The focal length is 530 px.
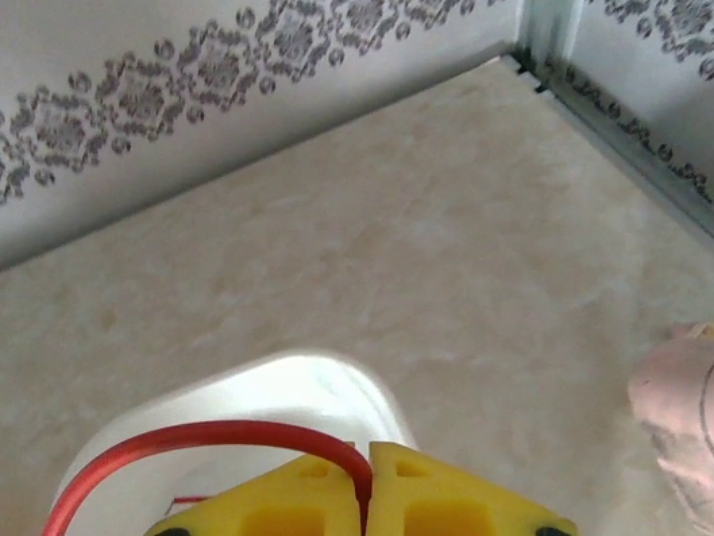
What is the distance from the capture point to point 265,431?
80 mm

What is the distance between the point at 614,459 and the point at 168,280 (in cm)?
30.0

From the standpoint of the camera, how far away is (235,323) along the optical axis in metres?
0.348

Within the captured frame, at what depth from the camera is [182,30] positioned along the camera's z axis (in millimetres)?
356

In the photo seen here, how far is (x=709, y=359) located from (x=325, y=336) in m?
0.203

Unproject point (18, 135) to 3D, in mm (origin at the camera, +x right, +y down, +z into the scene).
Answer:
(-231, -90, 357)

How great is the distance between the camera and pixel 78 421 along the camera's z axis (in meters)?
0.323

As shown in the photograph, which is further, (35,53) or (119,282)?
(119,282)

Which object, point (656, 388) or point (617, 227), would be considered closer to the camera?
point (656, 388)

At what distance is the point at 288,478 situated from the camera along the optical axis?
0.076m

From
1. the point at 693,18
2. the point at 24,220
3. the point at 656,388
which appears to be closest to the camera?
the point at 656,388

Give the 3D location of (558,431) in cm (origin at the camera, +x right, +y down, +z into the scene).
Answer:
(10.9, 8.9, 28.7)

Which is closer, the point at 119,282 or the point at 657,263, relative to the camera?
the point at 657,263

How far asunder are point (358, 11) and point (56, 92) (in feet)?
0.726

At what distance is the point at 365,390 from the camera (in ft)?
0.824

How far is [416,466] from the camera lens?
0.081 m

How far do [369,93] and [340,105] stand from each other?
27mm

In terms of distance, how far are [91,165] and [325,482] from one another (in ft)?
1.283

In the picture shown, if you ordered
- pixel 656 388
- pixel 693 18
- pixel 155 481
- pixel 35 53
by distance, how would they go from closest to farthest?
pixel 656 388, pixel 155 481, pixel 35 53, pixel 693 18

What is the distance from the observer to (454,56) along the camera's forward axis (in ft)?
1.547

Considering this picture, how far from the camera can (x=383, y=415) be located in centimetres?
24.1

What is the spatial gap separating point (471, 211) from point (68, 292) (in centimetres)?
29.5

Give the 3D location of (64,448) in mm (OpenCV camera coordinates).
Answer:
(-176, 109, 315)
